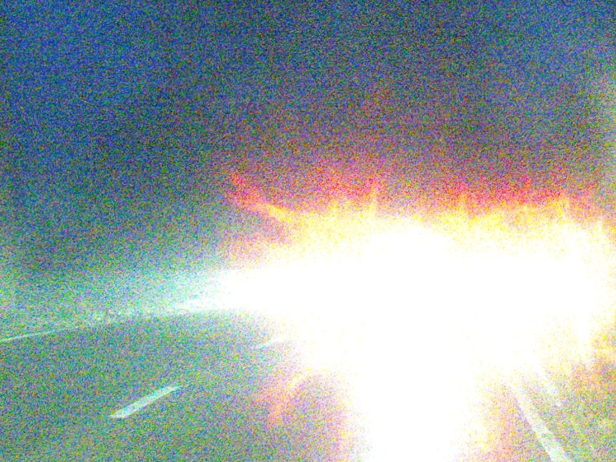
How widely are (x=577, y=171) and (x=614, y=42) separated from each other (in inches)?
82.6

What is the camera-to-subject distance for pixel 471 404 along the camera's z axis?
25.6 meters

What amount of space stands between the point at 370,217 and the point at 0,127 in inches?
966

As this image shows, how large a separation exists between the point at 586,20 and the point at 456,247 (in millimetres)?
9941

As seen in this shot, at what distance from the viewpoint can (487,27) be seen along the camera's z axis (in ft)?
114

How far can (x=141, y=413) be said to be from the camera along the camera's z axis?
734 inches

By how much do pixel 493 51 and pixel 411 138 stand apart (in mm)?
9008

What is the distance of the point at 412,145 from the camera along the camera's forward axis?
25.8 metres

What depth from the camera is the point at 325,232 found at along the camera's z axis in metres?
25.8

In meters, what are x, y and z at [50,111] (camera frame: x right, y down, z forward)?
(-5.78, -2.65, 49.44)

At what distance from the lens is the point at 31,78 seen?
49449 mm

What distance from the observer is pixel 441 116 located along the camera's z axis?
25.9 m

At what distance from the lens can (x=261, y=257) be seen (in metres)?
25.8

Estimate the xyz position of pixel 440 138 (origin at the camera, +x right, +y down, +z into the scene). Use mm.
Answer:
(1559, -1082, 25757)

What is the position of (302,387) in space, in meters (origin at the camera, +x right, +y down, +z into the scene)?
(-0.07, 1.82, 25.75)

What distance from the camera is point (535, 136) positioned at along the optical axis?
114 ft
